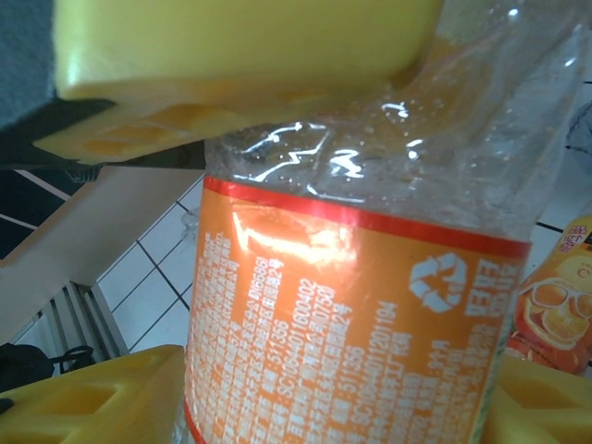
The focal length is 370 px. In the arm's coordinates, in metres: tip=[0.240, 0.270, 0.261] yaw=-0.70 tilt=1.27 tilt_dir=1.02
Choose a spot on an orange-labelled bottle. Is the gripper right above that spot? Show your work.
Orange-labelled bottle: at (351, 306)
Where the gripper would land: (303, 360)
Gap right in the picture: about 0.026 m
Gap up in the picture: about -0.014 m (measured in the arm's xy plane; from this camera angle, the point appears above the landing spot)
Picture right, in the arm's axes = (cos(yaw), sin(yaw)) = (cos(-0.70), sin(-0.70)) = (0.765, -0.644)
Picture up, in the arm's axes = (-sin(yaw), cos(yaw)) = (0.644, 0.765)
Move = gap right * picture right + gap up * picture up = 0.026 * (0.765, -0.644) + (-0.014) * (0.644, 0.765) = (0.011, -0.027) m
Goal = tip + move = (0.240, 0.270) + (0.011, -0.027) = (0.251, 0.243) m
Length of the move = sqrt(0.011^2 + (-0.027)^2) = 0.029 m
Lined up (within 0.02 m)? 0.029 >= 0.02, so no
